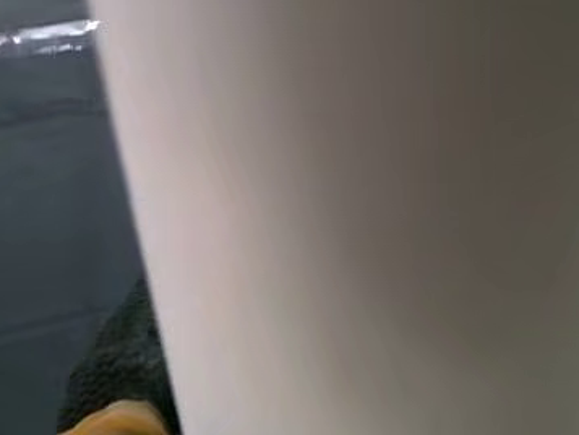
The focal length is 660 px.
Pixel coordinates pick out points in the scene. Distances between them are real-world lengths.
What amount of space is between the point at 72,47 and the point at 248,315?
566mm

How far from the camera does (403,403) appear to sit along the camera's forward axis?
5.9 centimetres

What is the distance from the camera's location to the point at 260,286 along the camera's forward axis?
0.056m

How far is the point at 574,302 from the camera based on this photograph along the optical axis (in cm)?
5.2

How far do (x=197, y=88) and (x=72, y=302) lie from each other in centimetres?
31.2

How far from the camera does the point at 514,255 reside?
0.165 feet

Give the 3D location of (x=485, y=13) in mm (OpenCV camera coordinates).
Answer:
(13, -14, 43)

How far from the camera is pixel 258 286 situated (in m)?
0.056

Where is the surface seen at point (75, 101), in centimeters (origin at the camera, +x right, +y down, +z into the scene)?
(-16.3, -8.9, 49.8)

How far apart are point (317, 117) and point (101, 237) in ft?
1.137

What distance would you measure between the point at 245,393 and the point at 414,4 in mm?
39

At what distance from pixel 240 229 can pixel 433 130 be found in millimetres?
18

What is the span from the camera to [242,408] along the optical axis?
64mm

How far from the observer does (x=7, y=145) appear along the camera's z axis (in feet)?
1.503

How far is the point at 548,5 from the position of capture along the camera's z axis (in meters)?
0.043

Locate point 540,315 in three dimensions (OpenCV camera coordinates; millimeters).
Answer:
(20, 8, 53)

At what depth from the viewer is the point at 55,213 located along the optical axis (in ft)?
1.299
